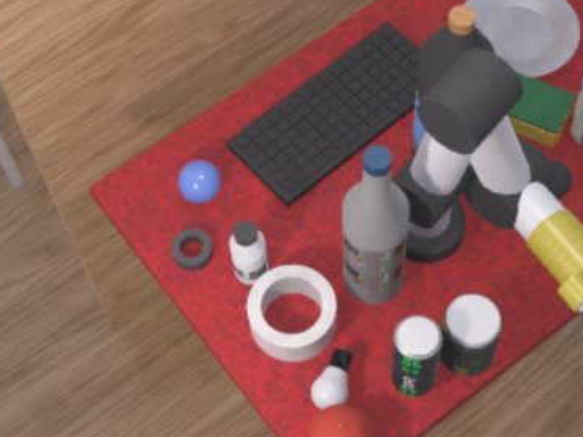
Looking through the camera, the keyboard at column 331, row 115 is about 5 ft away.
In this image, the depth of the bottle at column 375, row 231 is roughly 4 ft.
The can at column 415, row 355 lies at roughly 4 ft from the camera.
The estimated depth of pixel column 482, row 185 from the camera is 5 ft.
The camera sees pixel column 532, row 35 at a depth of 6 ft.
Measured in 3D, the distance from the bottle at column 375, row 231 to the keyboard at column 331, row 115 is 1 ft.
